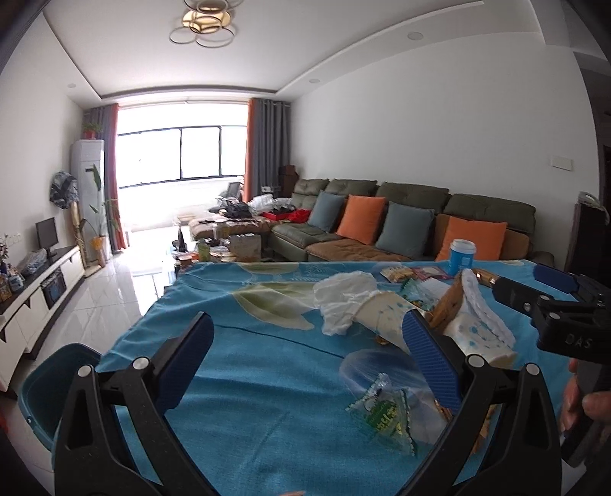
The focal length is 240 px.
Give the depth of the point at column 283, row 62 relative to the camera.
2.146 m
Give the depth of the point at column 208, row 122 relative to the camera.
3.840 m
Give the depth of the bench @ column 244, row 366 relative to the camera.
0.199 m
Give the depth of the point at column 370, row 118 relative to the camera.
2.173 m
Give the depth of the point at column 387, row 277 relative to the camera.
0.413 m
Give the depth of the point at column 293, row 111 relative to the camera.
3.491 m
